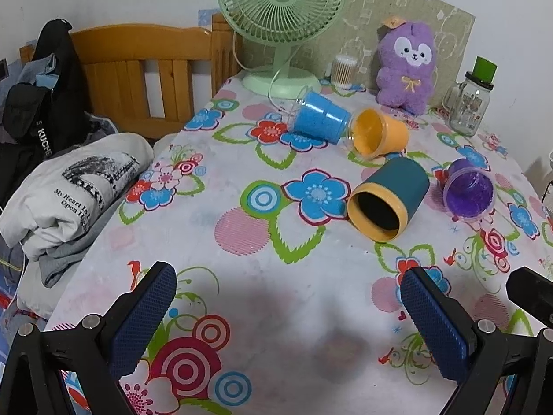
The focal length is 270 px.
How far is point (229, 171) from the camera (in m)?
0.34
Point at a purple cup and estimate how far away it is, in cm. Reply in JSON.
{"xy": [468, 192], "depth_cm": 34.3}
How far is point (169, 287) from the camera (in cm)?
10.1
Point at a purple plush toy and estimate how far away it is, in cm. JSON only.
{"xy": [407, 53], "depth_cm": 49.6}
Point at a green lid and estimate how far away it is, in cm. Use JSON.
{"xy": [483, 71], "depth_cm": 43.1}
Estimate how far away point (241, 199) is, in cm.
30.1
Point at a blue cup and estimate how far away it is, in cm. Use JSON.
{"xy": [319, 118], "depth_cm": 38.0}
